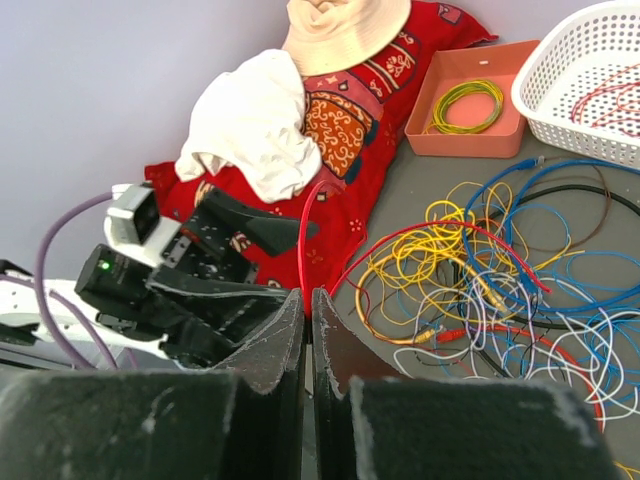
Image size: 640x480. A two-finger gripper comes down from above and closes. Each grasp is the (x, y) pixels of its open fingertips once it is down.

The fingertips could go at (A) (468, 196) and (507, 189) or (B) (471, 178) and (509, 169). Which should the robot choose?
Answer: A

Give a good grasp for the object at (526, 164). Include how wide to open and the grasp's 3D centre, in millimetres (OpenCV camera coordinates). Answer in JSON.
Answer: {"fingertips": [[484, 178], [508, 191]], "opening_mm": 47, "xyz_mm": [279, -92, 617]}

